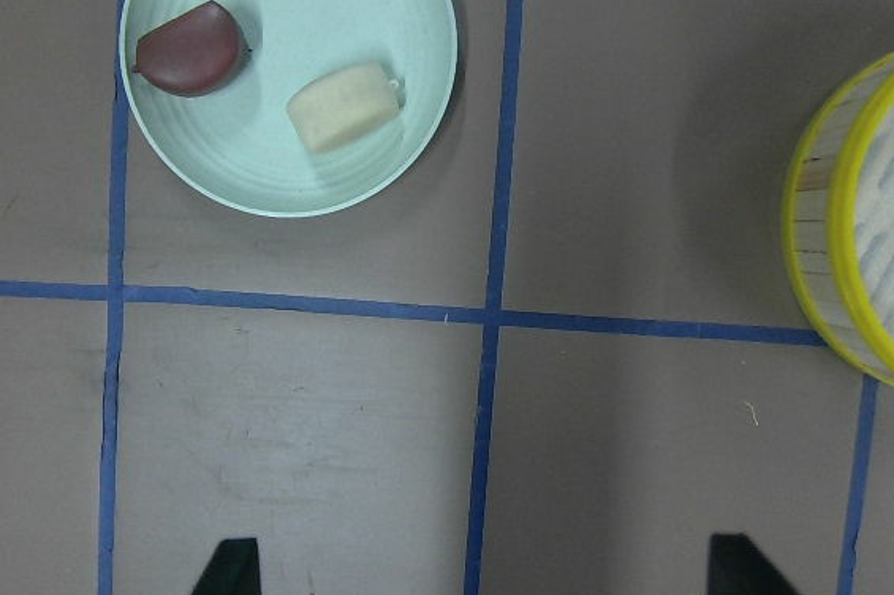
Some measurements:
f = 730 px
Which way across the photo must the dark reddish-brown bun at [192, 48] be dragged so that it reaches the cream-white bun at [344, 108]? Answer right or left. Answer in JSON. Answer: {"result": "right"}
Is the cream-white bun at [344, 108] wider than a width of 20 millimetres? Answer in JSON. Answer: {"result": true}
